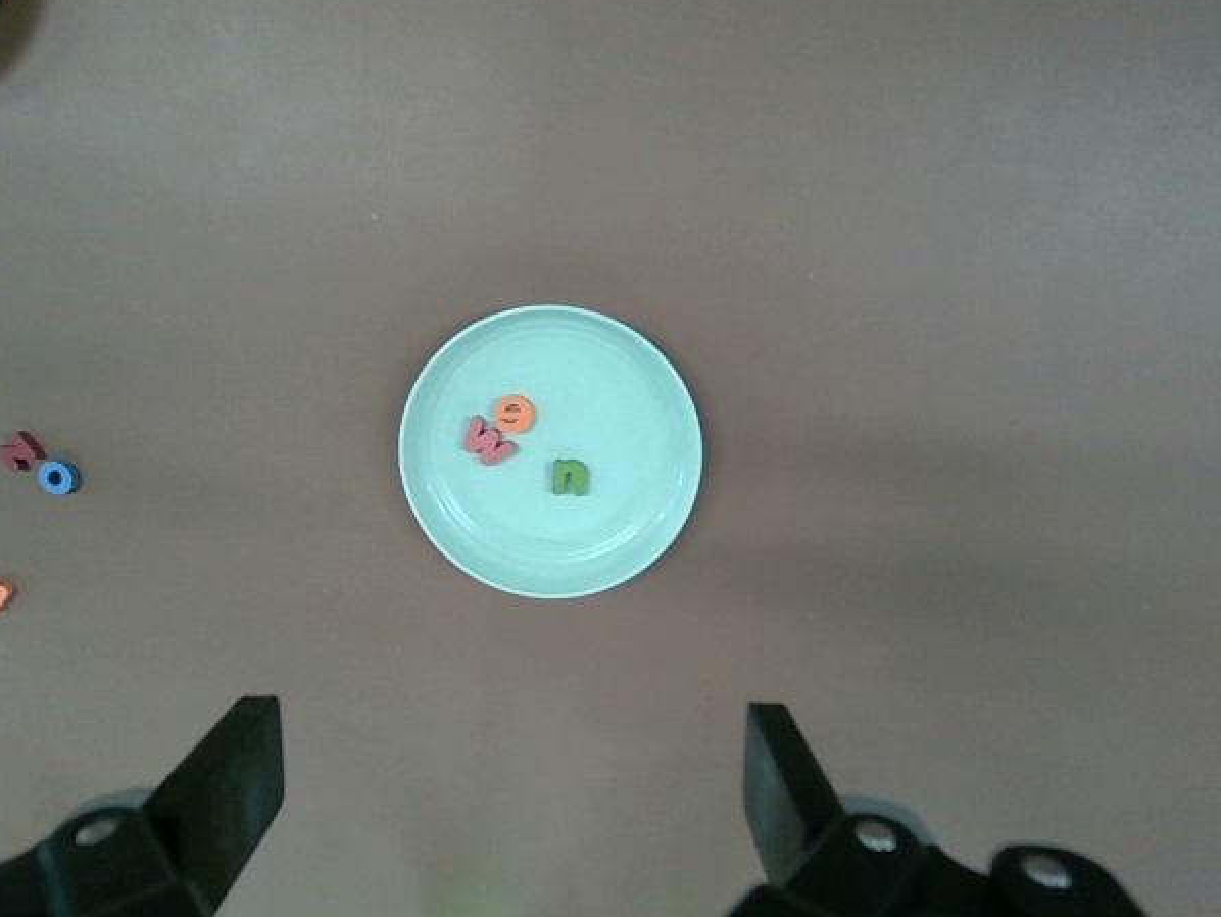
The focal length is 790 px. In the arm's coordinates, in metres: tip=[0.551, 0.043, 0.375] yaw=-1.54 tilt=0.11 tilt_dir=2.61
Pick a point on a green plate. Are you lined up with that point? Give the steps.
Green plate: at (617, 358)
Going straight down, the gripper lands at: (584, 403)
Offset right in the picture ≈ 0.022 m
Offset up in the picture ≈ 0.030 m
Picture right, in the arm's axes = (cos(yaw), sin(yaw)) = (cos(-1.54), sin(-1.54)) = (0.031, -1.000)
Picture up, in the arm's axes = (-sin(yaw), cos(yaw)) = (1.000, 0.031)
Move = offset right × picture right + offset up × picture up = 0.022 × (0.031, -1.000) + 0.030 × (1.000, 0.031) = (0.031, -0.021) m
New position = tip + move = (0.551, 0.043) + (0.031, -0.021) = (0.582, 0.022) m
Distance to move = √(0.031² + (-0.021)²) = 0.037 m
Lined up (within 0.02 m)? 0.037 ≥ 0.02, so no
